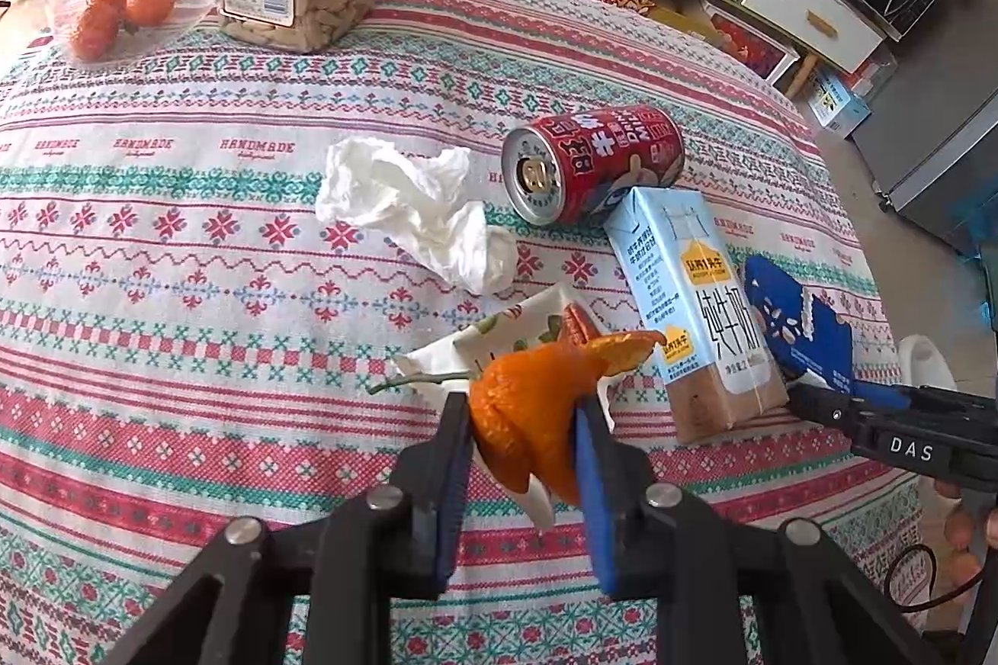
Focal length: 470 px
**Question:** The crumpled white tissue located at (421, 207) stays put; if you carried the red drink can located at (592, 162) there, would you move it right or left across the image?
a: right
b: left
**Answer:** b

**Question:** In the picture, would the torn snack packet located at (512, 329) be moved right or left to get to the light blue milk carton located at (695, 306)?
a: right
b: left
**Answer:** a

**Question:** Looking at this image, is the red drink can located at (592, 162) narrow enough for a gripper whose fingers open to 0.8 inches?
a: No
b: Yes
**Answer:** a

